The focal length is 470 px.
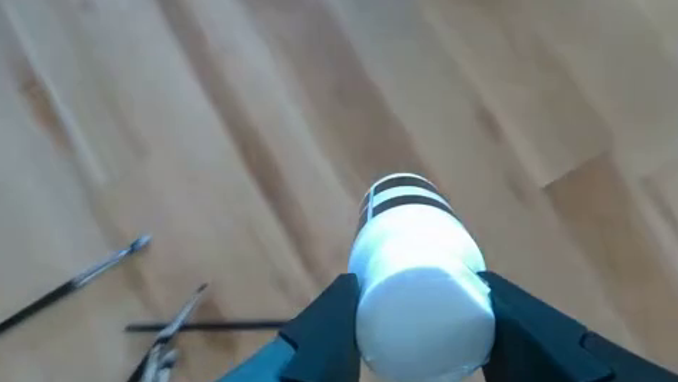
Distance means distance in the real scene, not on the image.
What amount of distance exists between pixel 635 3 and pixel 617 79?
4.0 cm

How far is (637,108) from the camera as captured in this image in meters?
0.225

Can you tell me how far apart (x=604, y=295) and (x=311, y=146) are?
0.175 meters

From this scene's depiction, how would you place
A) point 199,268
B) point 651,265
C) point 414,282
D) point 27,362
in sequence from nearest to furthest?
point 414,282 → point 651,265 → point 199,268 → point 27,362

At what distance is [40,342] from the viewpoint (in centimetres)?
30.0

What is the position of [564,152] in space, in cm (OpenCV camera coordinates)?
(11.8, -2.0, 23.3)

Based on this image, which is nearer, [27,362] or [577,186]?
[577,186]

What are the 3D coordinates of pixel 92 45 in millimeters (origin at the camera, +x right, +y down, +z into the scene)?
(-152, -90, 303)

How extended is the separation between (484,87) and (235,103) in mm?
142

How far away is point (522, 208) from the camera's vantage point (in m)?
0.236

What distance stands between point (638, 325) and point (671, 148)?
0.301 feet

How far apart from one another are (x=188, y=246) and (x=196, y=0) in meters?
0.147

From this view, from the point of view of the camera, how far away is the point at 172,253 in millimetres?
282

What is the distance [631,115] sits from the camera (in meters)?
0.226

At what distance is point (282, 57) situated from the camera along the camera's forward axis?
0.273 metres

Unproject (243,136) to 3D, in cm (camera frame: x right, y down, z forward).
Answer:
(-5.4, -3.1, 27.6)

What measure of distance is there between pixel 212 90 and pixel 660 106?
0.245m

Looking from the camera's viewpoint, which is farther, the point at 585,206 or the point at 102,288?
the point at 102,288

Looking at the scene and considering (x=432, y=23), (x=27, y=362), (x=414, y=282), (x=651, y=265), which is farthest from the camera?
(x=27, y=362)

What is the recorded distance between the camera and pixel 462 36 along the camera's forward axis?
0.816 ft

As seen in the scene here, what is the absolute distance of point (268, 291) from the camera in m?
0.267

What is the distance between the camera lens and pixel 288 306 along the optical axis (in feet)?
0.864

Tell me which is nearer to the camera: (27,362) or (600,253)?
(600,253)
